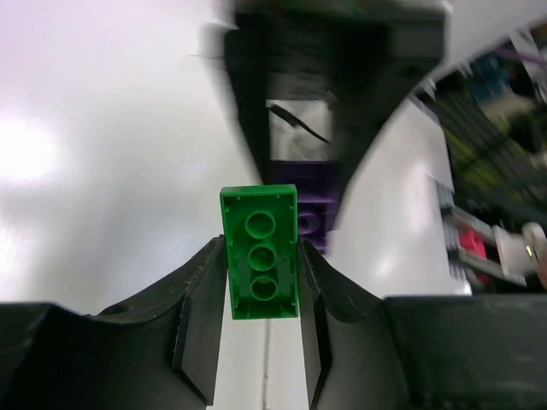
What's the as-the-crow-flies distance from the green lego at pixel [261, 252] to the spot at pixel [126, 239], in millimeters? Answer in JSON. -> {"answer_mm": 222}
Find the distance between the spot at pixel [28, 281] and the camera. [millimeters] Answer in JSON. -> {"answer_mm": 266}
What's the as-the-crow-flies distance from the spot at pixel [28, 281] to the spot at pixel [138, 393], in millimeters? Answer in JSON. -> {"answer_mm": 272}
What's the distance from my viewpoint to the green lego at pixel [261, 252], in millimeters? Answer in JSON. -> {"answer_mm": 152}
